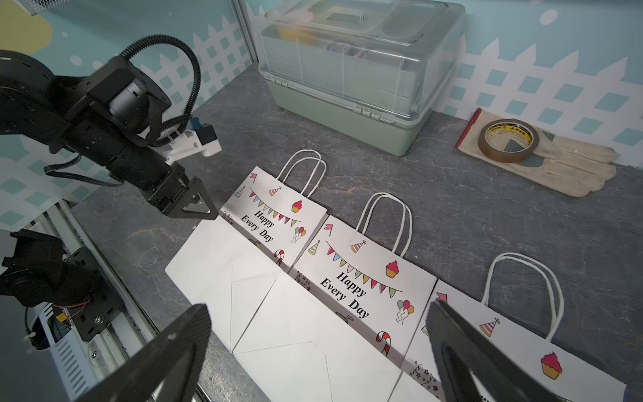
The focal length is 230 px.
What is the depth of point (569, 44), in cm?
39.2
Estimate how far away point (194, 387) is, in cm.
8.8
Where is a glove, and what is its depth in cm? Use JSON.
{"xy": [566, 165], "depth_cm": 44.2}
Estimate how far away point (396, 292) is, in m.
0.36
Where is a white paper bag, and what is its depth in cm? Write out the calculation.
Location: (275, 215)
Edge pixels: (252, 241), (321, 160)
Size in pixels = √((321 - 252)² + (241 - 160)²) = 106 px
True size ≈ 23.3 cm
Distance from the camera = focal length · true size / size in pixels = 230 · 23.3 / 106 = 50.6 cm
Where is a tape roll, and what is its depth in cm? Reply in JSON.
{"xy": [505, 124], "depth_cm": 49.2}
